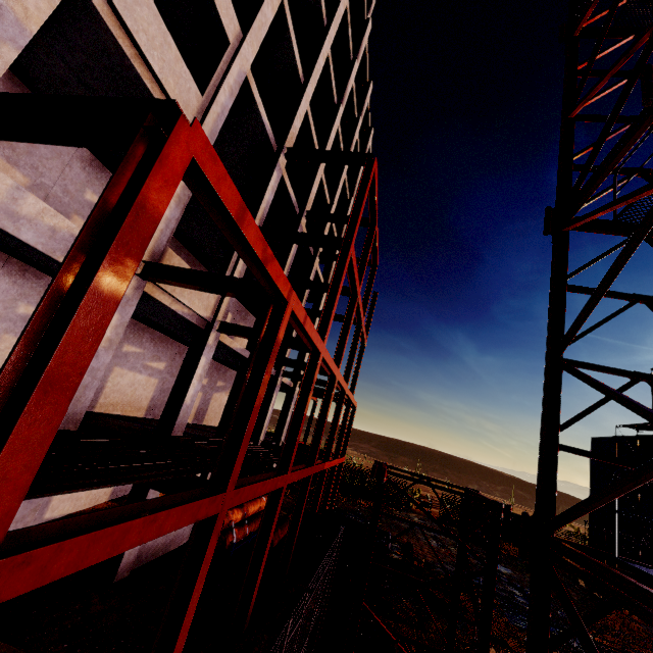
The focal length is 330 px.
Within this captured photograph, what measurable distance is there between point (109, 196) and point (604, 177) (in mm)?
6152

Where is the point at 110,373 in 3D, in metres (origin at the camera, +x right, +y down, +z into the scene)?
(-8.30, 1.83, 12.56)

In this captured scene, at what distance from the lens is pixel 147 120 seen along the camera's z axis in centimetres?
316

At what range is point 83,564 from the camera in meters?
3.03

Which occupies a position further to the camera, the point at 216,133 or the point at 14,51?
the point at 216,133

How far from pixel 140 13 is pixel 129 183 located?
6.54 m

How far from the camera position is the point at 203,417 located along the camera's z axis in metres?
19.5

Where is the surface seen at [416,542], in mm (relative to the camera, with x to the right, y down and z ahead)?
(6149, 14696, 22234)

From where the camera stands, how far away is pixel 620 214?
5.27 meters

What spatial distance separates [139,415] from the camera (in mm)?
14445

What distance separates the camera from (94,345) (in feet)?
8.84

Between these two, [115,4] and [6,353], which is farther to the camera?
[6,353]

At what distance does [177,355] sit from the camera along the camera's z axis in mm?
16094

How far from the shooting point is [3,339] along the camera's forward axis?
8.97 meters

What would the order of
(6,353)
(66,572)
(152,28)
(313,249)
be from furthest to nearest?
(313,249)
(6,353)
(152,28)
(66,572)

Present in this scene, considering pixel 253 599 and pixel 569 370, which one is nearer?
pixel 569 370

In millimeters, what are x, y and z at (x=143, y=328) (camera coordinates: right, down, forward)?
(-7673, 64, 13680)

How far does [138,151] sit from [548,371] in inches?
231

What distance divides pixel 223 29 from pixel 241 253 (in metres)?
8.29

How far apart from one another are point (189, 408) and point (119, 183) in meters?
9.18

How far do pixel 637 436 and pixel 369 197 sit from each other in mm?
29891

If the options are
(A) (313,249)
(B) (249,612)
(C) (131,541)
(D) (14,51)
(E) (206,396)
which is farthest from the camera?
(A) (313,249)

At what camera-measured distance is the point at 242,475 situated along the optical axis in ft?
56.1
